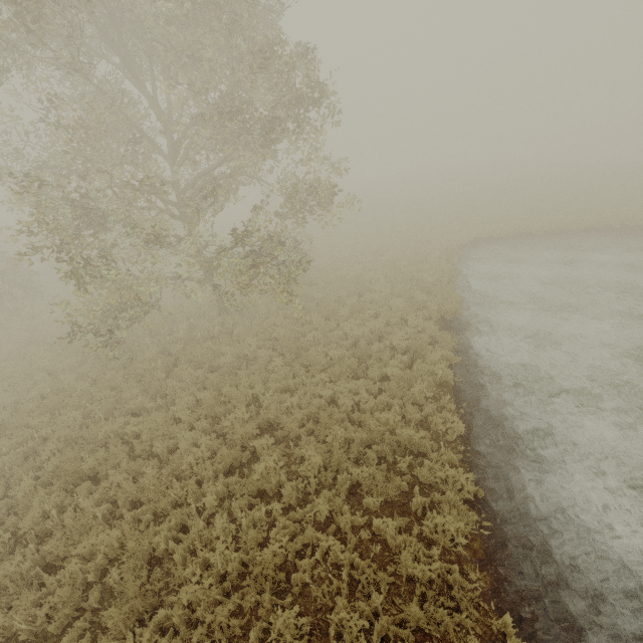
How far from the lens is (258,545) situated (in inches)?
236

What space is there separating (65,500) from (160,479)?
89.9 inches

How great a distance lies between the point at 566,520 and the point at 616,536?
71 cm

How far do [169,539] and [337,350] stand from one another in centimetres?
642

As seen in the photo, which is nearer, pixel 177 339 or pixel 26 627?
pixel 26 627

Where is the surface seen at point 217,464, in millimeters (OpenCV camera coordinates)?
(-2428, 3343, 7508)

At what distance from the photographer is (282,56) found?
8.76m

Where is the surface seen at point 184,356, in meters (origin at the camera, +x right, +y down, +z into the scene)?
(-5.19, 1.31, 12.16)

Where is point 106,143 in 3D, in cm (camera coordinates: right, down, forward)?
(-775, -644, 1162)

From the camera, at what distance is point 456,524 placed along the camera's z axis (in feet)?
17.1

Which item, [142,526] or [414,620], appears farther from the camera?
[142,526]

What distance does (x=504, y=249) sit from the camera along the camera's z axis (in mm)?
17109

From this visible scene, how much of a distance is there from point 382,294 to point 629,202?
59.0 ft

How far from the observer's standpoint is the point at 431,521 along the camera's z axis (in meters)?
5.70

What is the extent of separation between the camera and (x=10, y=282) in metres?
20.0

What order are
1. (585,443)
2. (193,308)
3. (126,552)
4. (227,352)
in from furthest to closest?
1. (193,308)
2. (227,352)
3. (585,443)
4. (126,552)

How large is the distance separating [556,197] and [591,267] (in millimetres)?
12010

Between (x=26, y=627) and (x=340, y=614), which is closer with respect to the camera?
(x=340, y=614)

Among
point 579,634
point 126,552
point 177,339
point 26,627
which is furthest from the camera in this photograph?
point 177,339

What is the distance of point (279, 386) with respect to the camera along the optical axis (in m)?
9.60

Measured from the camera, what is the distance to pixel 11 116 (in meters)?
11.0
